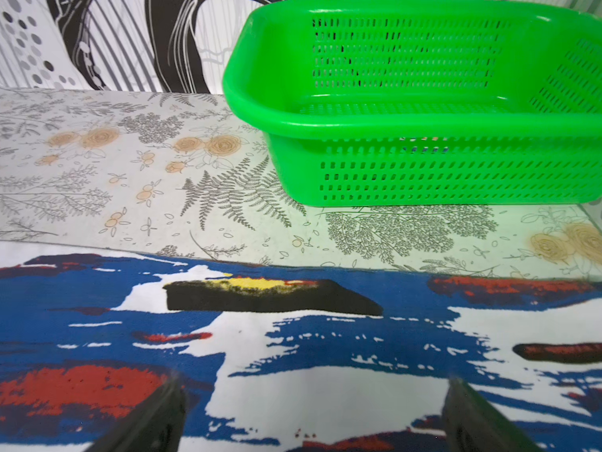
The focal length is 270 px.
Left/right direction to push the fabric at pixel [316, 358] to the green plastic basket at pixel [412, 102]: right.
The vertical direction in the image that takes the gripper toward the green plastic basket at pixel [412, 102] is up.
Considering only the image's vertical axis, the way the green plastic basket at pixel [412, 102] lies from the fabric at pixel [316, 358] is up.
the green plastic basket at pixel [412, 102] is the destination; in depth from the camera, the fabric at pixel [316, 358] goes farther
